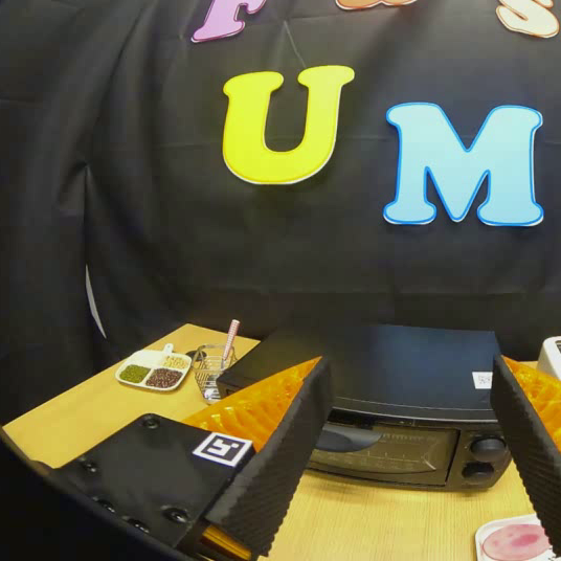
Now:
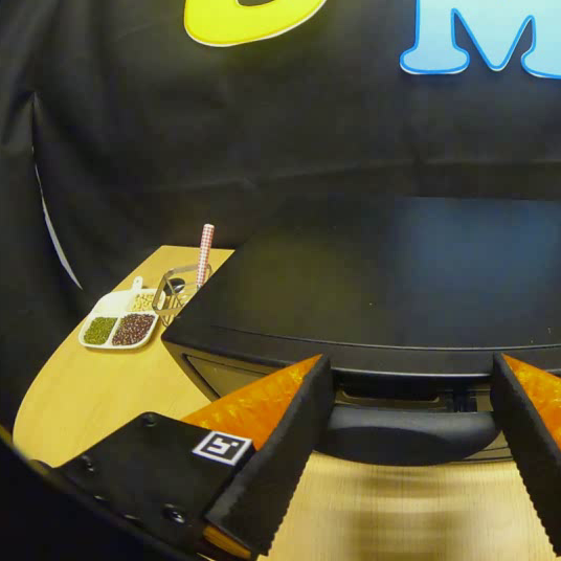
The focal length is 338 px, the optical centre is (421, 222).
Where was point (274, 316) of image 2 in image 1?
hidden
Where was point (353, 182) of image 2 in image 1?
[343, 301]
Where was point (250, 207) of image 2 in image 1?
[264, 309]
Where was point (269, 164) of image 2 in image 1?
[282, 280]
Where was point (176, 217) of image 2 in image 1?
[201, 304]
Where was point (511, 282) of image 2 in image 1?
[405, 380]
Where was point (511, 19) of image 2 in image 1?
[471, 174]
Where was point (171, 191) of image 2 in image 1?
[202, 284]
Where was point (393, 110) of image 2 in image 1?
[375, 251]
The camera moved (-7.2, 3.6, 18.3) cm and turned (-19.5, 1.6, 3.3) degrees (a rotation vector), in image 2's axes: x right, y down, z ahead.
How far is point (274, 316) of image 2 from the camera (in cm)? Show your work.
In image 1: hidden, so can't triangulate
Depth by eye ≈ 15.9 cm
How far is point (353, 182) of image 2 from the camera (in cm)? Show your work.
In image 1: (343, 301)
Lens distortion: too large to triangulate
Depth by eye ≈ 53.6 cm
